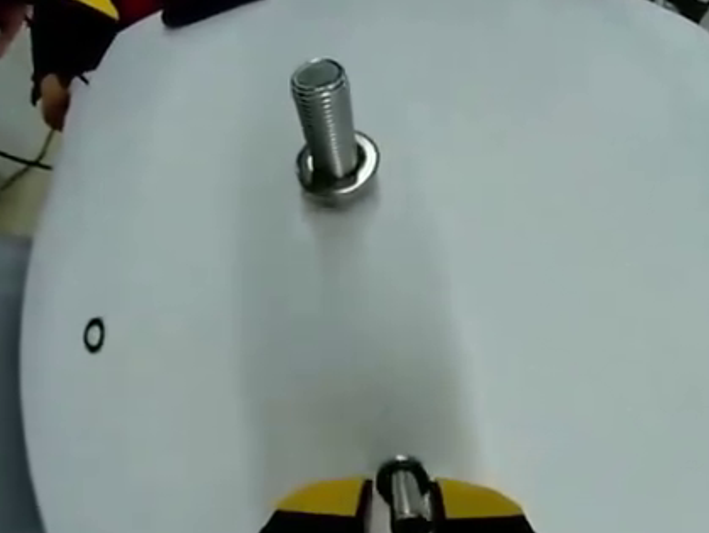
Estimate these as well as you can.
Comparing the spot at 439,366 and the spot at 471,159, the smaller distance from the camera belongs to the spot at 439,366.
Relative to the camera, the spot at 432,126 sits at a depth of 7.0 inches.
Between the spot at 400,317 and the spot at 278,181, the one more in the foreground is the spot at 400,317.
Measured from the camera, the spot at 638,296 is 5.3 inches away.
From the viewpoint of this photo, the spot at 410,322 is 5.6 inches away.
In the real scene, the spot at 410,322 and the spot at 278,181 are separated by 3.7 inches, point to point.
